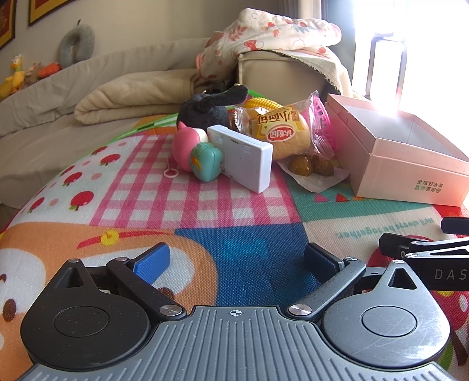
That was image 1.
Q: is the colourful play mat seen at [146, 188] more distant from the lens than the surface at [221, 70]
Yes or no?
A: no
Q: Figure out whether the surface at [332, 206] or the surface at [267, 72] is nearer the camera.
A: the surface at [332, 206]
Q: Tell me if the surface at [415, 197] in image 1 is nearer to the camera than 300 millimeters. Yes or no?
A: yes
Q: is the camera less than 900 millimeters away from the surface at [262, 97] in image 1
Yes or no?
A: yes
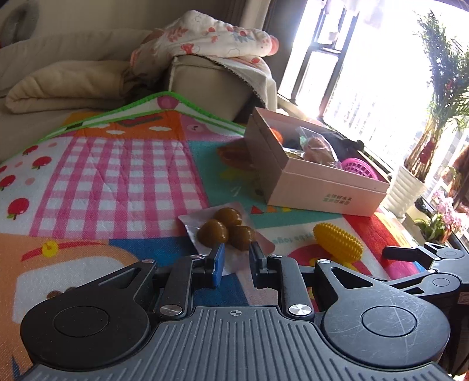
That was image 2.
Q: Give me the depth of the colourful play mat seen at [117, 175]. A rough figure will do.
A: about 238 millimeters
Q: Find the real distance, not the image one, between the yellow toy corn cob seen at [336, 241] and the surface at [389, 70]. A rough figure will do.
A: about 2580 millimeters
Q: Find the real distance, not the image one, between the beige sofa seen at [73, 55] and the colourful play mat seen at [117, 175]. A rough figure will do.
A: about 939 millimeters
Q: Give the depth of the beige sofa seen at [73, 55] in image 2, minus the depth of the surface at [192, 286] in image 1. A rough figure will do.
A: 503 millimeters
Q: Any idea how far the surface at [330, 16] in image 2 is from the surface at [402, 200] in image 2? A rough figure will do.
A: about 2558 millimeters
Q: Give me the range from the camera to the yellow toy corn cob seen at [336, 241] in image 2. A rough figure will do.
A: about 214 millimeters
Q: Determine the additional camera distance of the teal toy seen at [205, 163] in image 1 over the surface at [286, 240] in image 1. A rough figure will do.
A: about 40 millimeters
